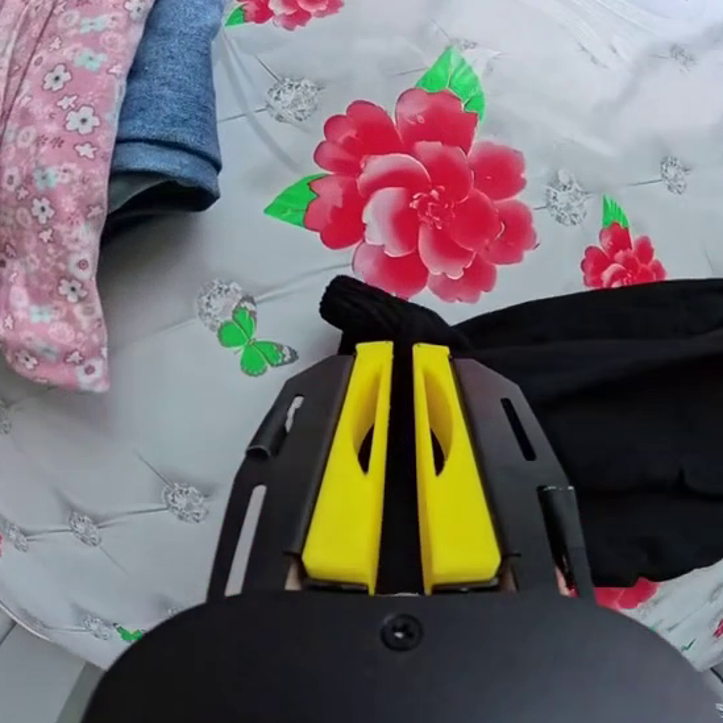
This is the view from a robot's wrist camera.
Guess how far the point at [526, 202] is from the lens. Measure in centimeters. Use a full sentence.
From the lens, the point at [526, 202] is about 20.9 centimeters away.
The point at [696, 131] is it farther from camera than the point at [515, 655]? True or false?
true
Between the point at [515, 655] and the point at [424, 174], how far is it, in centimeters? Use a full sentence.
Taking depth into account, the point at [424, 174] and the point at [515, 655] are 22.7 centimeters apart.
